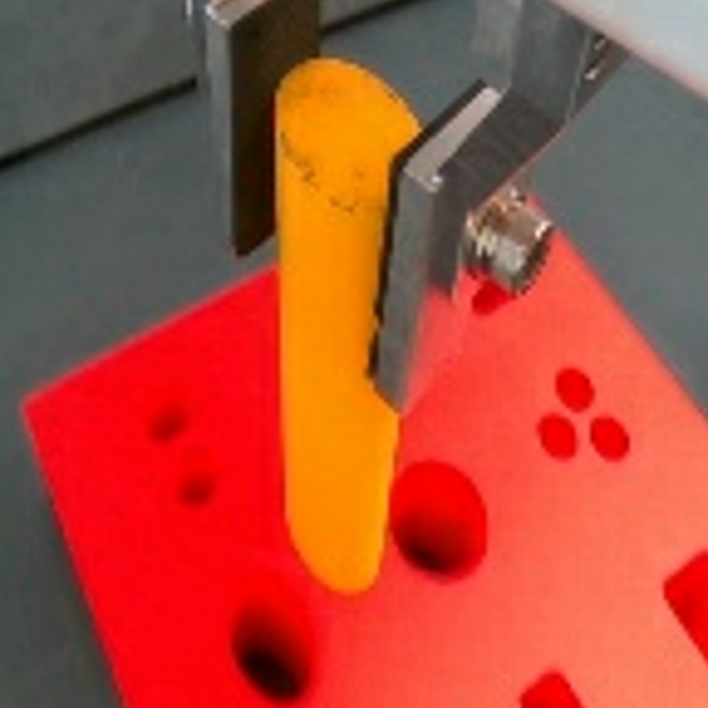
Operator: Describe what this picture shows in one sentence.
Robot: A metal gripper holds an orange-yellow cylindrical peg above a red board with holes of various shapes in it.
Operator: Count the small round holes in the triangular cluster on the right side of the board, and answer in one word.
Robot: Three
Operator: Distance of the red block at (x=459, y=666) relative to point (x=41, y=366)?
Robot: The distance is about 21.8 centimeters.
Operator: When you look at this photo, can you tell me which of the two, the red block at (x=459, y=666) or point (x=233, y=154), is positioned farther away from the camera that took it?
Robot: I think the red block at (x=459, y=666).
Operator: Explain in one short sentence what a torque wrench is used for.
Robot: It tightens bolts or nuts to a specific torque.
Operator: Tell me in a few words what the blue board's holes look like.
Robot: The board is red, with round and angular holes.
